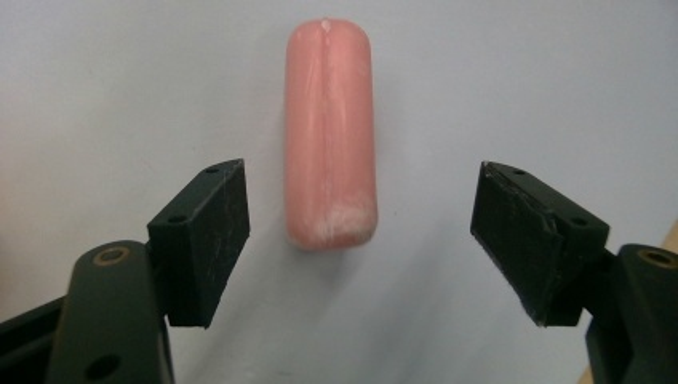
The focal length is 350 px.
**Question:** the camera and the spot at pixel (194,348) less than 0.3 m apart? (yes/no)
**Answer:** Yes.

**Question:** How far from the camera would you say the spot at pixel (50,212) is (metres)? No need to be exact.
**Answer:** 0.14

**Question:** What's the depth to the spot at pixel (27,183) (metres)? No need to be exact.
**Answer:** 0.14

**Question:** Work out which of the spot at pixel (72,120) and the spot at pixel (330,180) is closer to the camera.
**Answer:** spot at pixel (330,180)

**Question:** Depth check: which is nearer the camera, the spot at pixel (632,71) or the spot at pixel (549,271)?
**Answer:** spot at pixel (549,271)

